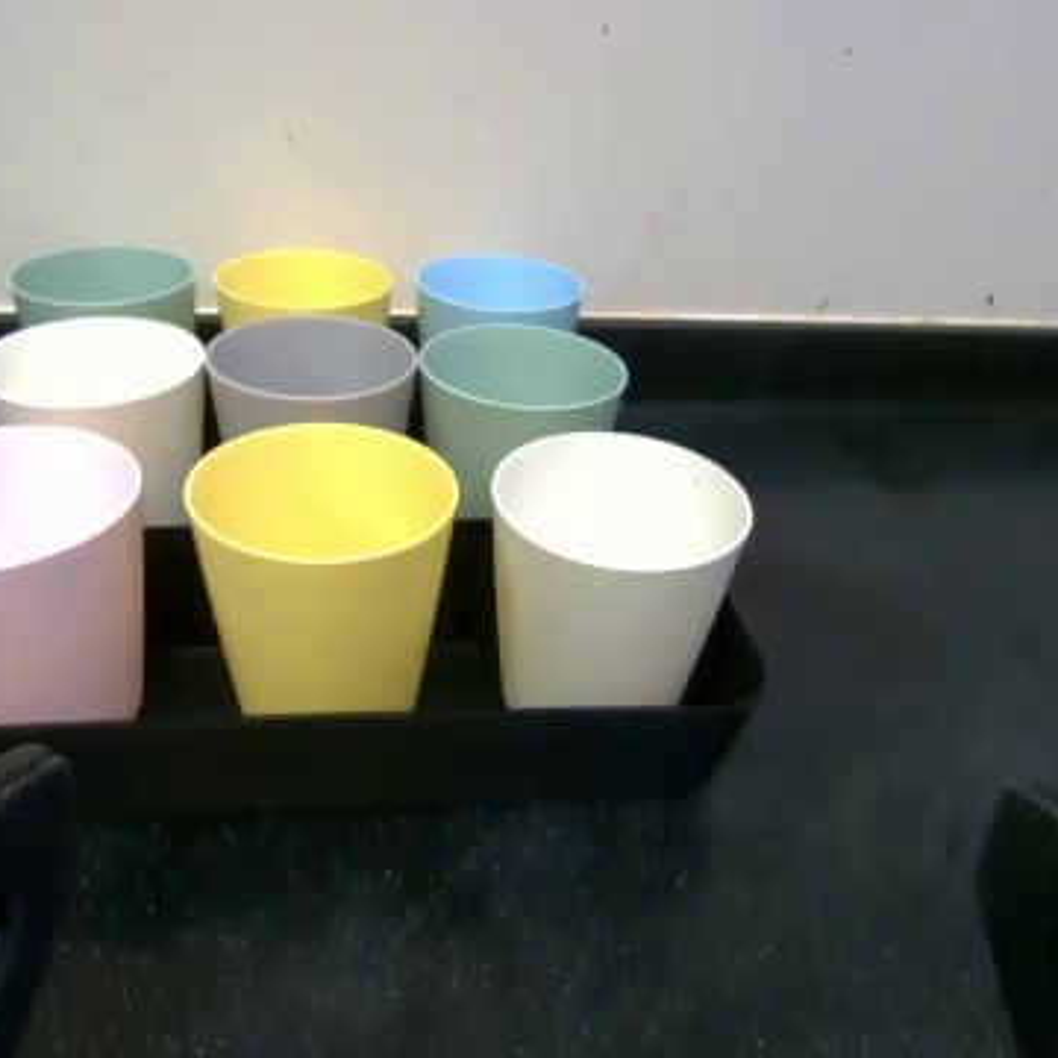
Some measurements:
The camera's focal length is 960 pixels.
the yellow cup at <318, 498> est. width:
2.5in.
direct distance the black tray at <195, 753>–the yellow cup at <318, 498>:
3.5in.
measured depth of the black tray:
10.2in.
length (the yellow cup at <318, 498>):
3.5in.
